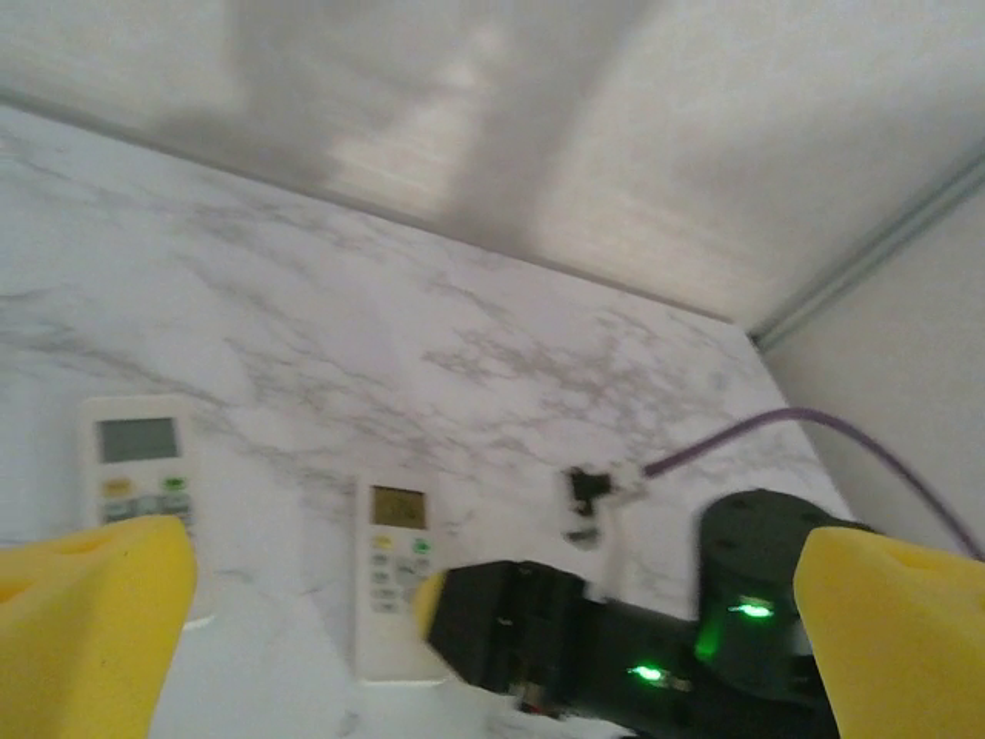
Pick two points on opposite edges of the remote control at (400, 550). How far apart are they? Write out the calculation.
Physical size ≈ 13.1 cm
Endpoints: (400, 473), (400, 682)
Size in pixels = 682 - 473 = 209 px
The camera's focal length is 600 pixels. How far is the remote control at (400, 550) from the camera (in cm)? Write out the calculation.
Distance = focal length × physical size / size in pixels = 600 × 13.1 / 209 = 37.6 cm
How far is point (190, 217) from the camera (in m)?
0.46
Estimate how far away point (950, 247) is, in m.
0.74
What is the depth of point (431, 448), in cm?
44.8
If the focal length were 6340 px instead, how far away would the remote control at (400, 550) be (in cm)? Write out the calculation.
Distance = focal length × physical size / size in pixels = 6340 × 13.1 / 209 = 397.4 cm
